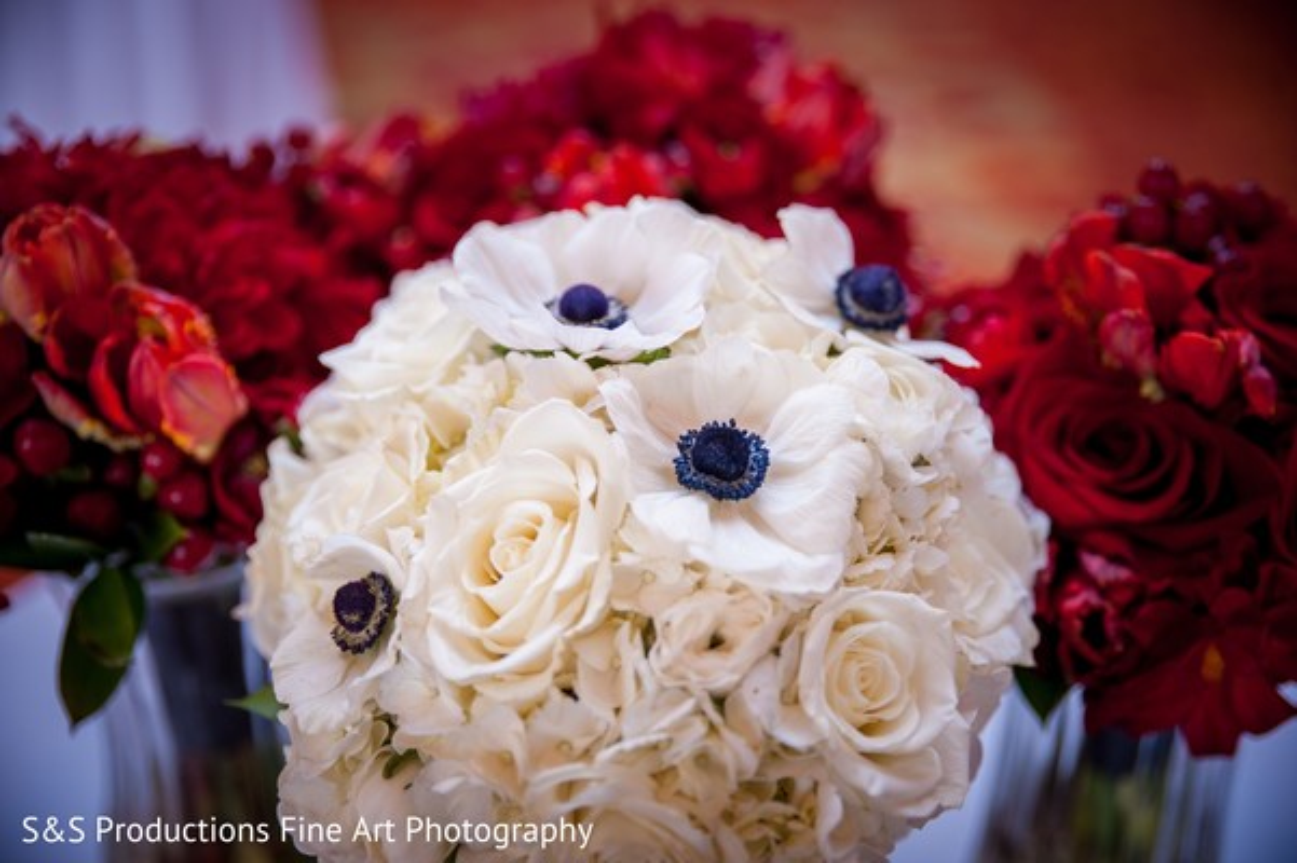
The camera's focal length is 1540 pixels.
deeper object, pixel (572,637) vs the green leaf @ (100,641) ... the green leaf @ (100,641)
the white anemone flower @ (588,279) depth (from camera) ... 459 millimetres
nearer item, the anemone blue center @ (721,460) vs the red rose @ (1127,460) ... the anemone blue center
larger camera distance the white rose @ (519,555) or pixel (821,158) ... pixel (821,158)
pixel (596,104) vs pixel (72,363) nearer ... pixel (72,363)
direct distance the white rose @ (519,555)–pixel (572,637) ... 25 millimetres
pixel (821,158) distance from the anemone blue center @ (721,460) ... 291 millimetres
